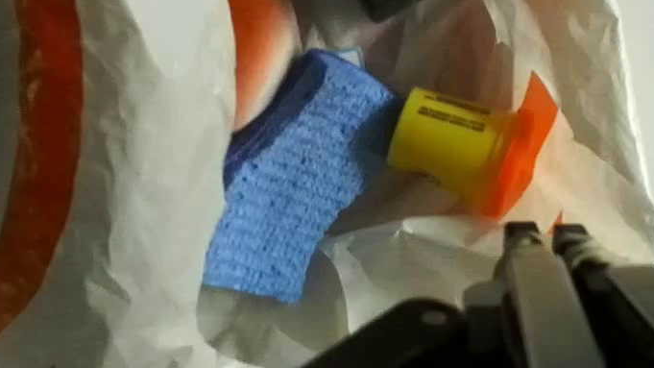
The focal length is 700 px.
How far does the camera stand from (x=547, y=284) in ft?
0.374

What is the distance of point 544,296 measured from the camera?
0.361 ft

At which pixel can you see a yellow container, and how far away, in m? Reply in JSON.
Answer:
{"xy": [447, 139], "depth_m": 0.233}

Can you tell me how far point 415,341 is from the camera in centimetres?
10.7

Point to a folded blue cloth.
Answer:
[299,182]

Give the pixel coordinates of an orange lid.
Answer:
(523, 150)

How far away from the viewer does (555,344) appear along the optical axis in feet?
0.311

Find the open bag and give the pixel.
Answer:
[140,139]
